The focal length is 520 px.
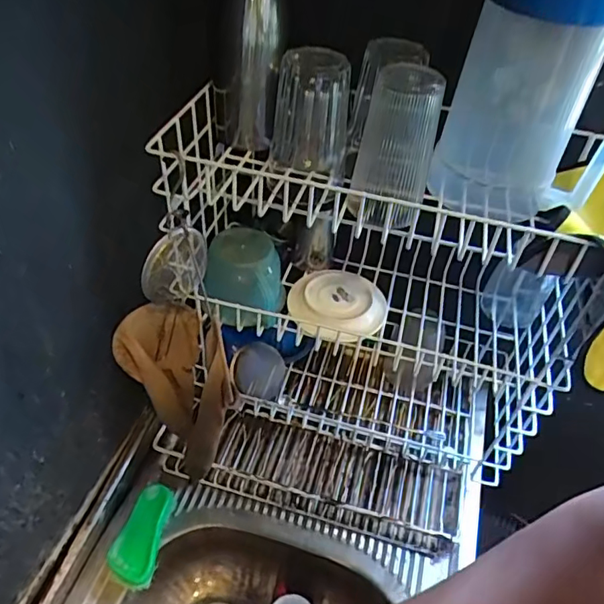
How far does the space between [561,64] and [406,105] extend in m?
0.151

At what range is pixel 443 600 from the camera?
403mm

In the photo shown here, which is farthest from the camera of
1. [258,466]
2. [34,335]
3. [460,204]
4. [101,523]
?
[258,466]

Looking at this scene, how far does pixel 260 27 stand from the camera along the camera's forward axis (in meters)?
0.554

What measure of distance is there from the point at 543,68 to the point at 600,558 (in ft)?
1.619

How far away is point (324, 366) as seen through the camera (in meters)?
0.868

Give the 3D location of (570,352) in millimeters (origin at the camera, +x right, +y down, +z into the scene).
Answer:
(288, 54, 557)

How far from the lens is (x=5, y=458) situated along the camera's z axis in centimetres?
48.0

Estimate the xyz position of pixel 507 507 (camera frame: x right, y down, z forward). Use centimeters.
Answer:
(42.5, 42.6, 107.7)

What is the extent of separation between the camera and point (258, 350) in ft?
2.699

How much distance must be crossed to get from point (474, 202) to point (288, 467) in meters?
0.454

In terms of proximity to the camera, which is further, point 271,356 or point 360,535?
point 271,356

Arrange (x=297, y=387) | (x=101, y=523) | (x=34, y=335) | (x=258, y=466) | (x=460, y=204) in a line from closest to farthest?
(x=34, y=335), (x=460, y=204), (x=101, y=523), (x=258, y=466), (x=297, y=387)

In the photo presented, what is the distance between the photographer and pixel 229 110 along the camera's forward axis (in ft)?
2.001

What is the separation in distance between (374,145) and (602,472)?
859 millimetres

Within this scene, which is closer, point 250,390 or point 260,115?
point 260,115

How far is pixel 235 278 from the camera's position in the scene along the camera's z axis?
631mm

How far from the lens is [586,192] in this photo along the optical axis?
1.779 feet

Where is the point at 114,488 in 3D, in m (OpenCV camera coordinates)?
(-0.244, 0.243, 0.675)

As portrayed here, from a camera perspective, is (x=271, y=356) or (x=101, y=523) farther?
(x=271, y=356)

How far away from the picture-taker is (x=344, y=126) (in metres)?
0.551

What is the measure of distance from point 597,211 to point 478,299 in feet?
0.673

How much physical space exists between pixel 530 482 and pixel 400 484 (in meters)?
0.448
